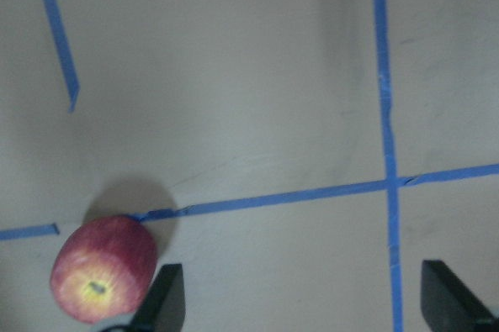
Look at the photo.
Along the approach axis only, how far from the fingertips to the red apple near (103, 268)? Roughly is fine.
I'd say 11 cm.
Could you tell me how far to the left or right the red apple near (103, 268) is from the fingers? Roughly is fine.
Roughly 13 cm to the left.
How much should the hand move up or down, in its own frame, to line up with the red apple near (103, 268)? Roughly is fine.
The gripper should go 5 cm down.
